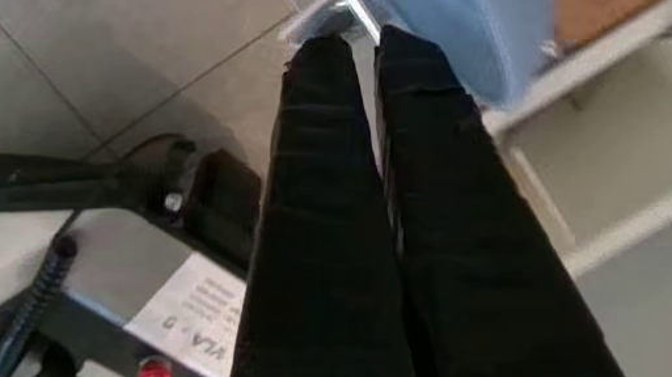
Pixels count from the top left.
Distance of the point at column 182, row 255 relative to the point at column 129, row 244?
A: 4.5cm
B: 2.8cm
=> A
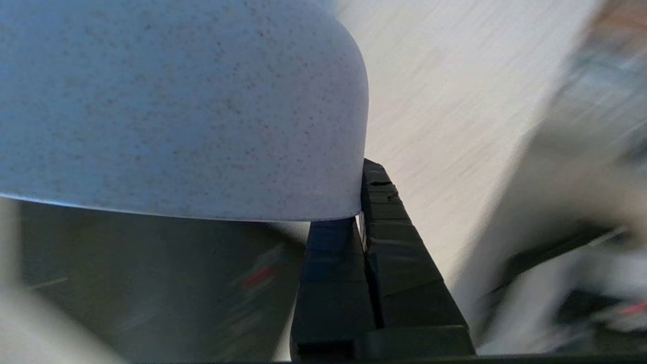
Distance of the point at column 389, row 139 relative to the point at column 563, row 18?
A: 11.9cm
B: 6.1cm
C: 3.1cm
=> A
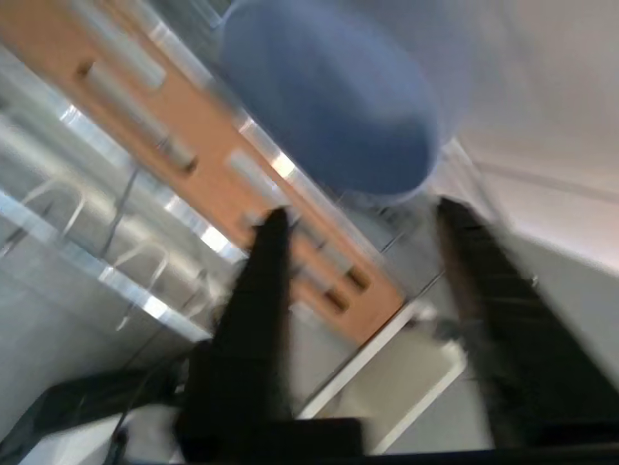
Distance of the point at column 127, row 22 relative to the point at column 245, row 193?
A: 3.7cm
B: 9.2cm
C: 14.4cm
D: 5.9cm
=> B
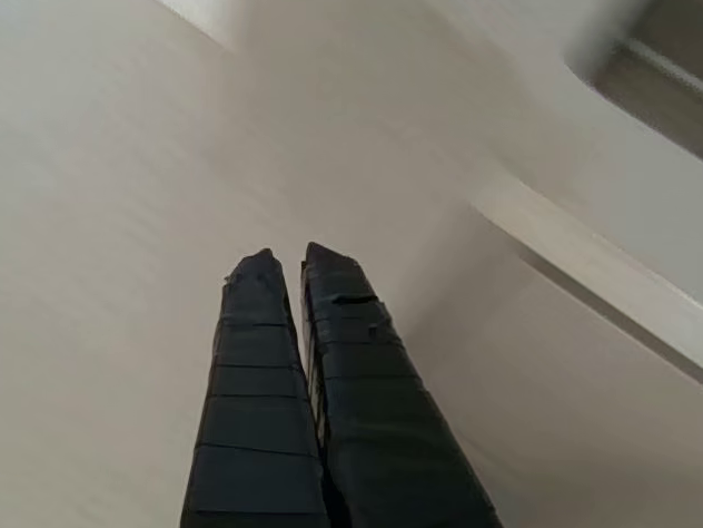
Distance of the point at column 167, row 142 relative to the point at column 46, row 436?
A: 3.5cm
B: 16.1cm
C: 5.8cm
D: 9.7cm
=> B
